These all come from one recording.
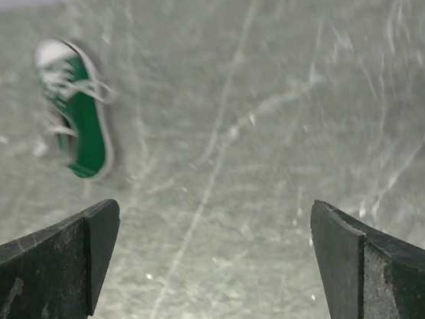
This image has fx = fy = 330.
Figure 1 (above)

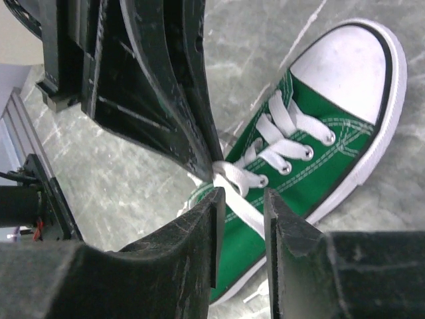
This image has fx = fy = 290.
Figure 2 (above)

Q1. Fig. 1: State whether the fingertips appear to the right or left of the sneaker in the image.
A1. right

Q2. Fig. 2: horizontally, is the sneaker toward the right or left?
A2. right

